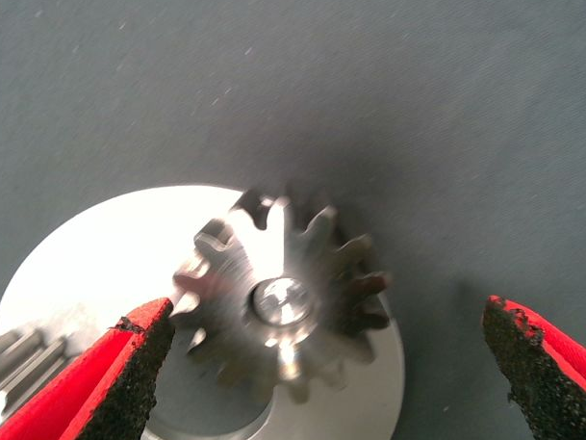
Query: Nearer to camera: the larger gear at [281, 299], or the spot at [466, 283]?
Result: the larger gear at [281, 299]
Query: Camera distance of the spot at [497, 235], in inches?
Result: 4.6 inches
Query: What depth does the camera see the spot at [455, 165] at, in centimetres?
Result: 11.0 centimetres
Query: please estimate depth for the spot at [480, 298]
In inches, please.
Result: 4.8 inches
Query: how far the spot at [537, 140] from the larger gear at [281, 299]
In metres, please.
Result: 0.090 metres
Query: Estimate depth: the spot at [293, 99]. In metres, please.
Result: 0.104 metres
